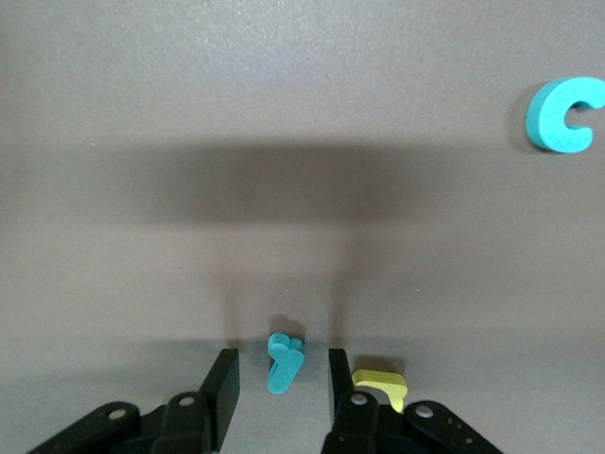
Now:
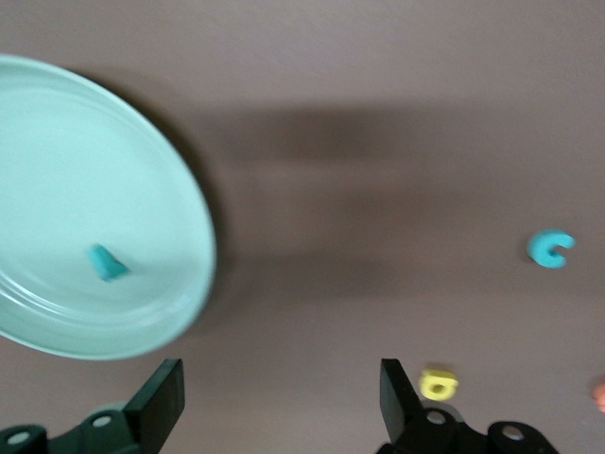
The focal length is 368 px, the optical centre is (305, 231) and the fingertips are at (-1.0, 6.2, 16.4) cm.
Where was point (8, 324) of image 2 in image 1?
out of view
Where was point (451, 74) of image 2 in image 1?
out of view
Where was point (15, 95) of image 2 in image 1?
out of view
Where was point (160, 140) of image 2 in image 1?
out of view
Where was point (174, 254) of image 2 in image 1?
out of view
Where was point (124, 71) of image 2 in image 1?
out of view
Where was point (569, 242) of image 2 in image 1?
[598, 93]
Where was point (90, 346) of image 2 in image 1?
out of view
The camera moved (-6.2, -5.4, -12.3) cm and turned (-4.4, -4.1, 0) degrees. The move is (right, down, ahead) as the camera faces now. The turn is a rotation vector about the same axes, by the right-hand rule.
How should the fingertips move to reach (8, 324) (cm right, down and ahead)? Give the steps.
Match in image 1: out of view, so can't triangulate
Depth by eye ~ 25.7 cm
Right of the camera ~ -21.0 cm
Down from the camera ~ 6.6 cm
From the fingertips = (right, down, depth) - fingertips = (-21.0, 6.6, 25.7) - (-1.0, 6.2, 16.4) = (-20.0, 0.4, 9.3) cm
Is that point where the fingertips would close? no
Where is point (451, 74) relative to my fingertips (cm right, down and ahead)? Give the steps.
Match in image 1: out of view, so can't triangulate
Depth by eye ~ 19.9 cm
Right of the camera ~ 8.0 cm
Down from the camera ~ -8.6 cm
From the fingertips = (right, down, depth) - fingertips = (8.0, -8.6, 19.9) - (-1.0, 6.2, 16.4) = (9.0, -14.8, 3.5) cm
Is that point where the fingertips would close? no
